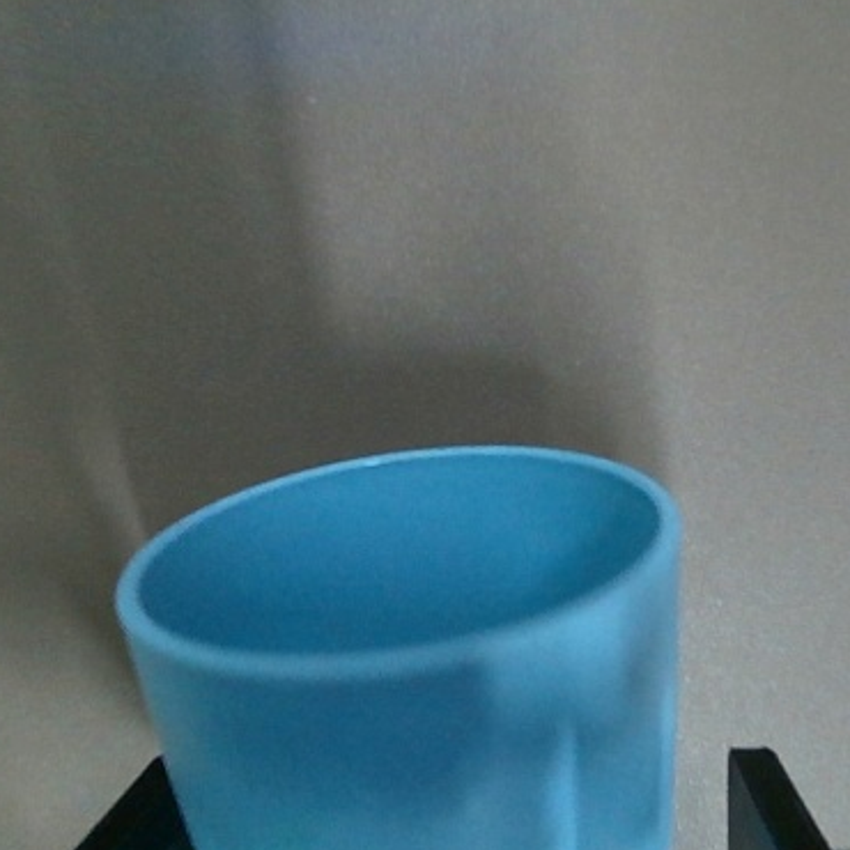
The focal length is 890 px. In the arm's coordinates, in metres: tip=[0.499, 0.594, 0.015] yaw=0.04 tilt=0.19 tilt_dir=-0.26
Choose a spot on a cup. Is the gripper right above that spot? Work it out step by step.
Cup: pixel (458, 756)
Going straight down, the gripper lands at: (468, 768)
Gap right in the picture ≈ -0.007 m
Gap up in the picture ≈ 0.031 m
Picture right, in the arm's axes = (cos(yaw), sin(yaw)) = (cos(0.04), sin(0.04)) = (0.999, 0.040)
Picture up, in the arm's axes = (-sin(yaw), cos(yaw)) = (-0.040, 0.999)
Move = gap right × picture right + gap up × picture up = -0.007 × (0.999, 0.040) + 0.031 × (-0.040, 0.999) = (-0.008, 0.031) m
New position = tip + move = (0.499, 0.594) + (-0.008, 0.031) = (0.491, 0.625) m
Length of the move = √((-0.008)² + 0.031²) = 0.032 m
Lined up (within 0.02 m)? 0.032 ≥ 0.02, so no
